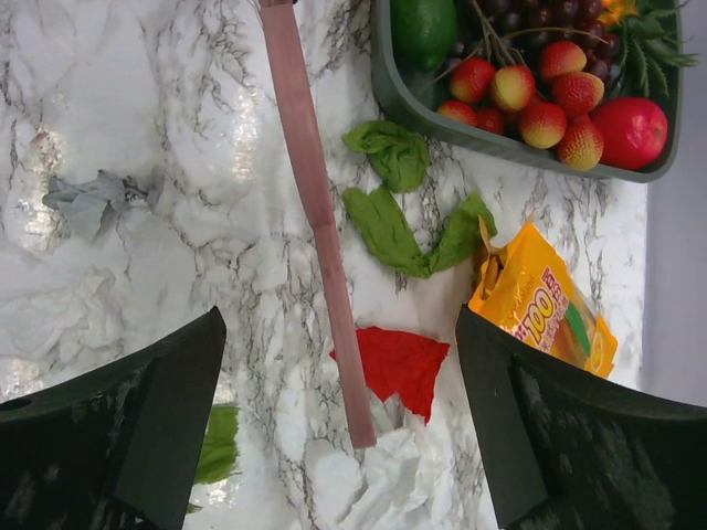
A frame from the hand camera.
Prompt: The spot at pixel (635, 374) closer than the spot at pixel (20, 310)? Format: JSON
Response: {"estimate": false}

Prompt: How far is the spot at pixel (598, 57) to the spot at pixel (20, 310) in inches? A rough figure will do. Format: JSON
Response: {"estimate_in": 20}

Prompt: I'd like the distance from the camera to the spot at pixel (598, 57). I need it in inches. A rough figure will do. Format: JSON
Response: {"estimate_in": 15}

